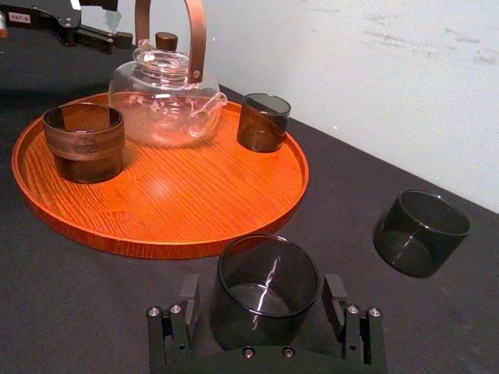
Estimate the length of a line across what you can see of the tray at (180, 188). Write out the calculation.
Physical span ≈ 28.6 cm
Edges: (23, 195), (309, 172)
Span in the image = √((309 − 23)² + (195 − 172)²) = 287 px
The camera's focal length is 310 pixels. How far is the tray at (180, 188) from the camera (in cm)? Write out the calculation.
Depth = focal length × physical span ÷ span in the image = 310 × 28.6 ÷ 287 = 30.9 cm
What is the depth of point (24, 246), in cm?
24.1
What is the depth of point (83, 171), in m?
0.295
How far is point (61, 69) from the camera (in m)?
0.539
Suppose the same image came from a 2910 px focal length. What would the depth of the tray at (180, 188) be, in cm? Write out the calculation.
Depth = focal length × physical span ÷ span in the image = 2910 × 28.6 ÷ 287 = 290.0 cm
